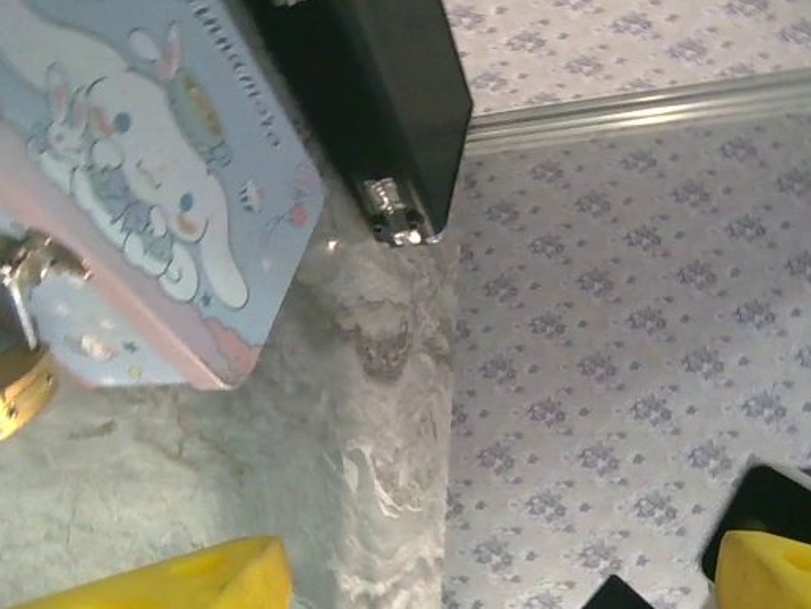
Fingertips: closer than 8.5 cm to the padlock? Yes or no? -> No.
